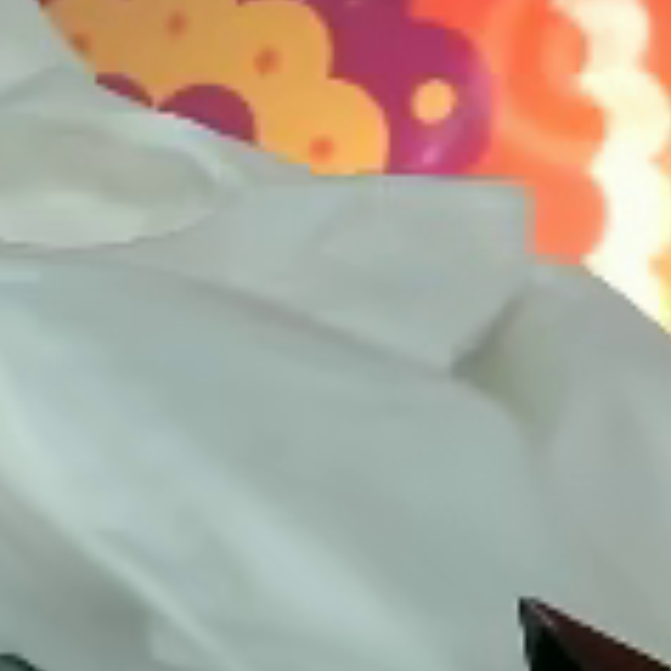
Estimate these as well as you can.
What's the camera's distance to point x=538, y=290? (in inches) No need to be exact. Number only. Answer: 19
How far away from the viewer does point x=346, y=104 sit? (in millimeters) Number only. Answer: 515
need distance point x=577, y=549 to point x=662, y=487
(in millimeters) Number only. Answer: 35
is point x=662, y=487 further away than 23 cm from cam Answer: yes
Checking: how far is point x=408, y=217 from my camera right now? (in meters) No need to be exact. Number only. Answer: 0.49
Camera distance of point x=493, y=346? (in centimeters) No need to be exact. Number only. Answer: 48
